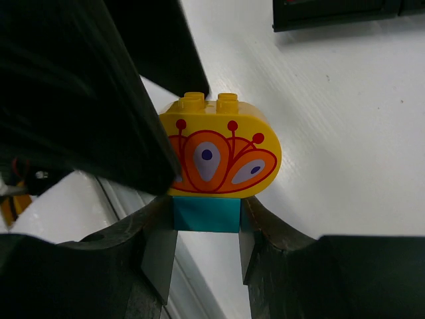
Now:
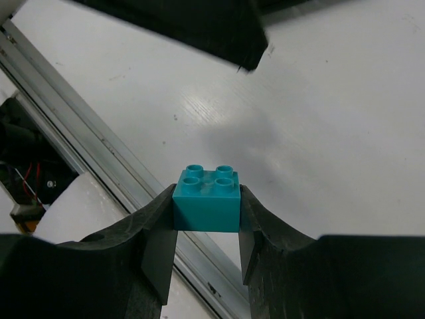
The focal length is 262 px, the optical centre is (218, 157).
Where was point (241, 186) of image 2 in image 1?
on the gripper
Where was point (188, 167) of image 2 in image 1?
moved
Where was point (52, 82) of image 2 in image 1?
hidden
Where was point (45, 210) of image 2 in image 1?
[31, 201]
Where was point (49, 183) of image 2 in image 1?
[39, 173]
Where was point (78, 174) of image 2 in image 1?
[72, 170]
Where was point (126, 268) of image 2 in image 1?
on the gripper
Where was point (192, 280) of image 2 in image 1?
out of view
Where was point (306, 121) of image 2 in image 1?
[356, 173]
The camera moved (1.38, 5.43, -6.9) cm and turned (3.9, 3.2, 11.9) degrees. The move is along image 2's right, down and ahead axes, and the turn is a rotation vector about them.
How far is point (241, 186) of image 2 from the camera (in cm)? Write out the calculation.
Match in image 1: it moves with the camera, so can't triangulate
Depth by eye ≈ 14.1 cm
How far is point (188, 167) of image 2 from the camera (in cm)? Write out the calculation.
Match in image 1: it moved, so can't triangulate
Depth by eye ≈ 14.2 cm
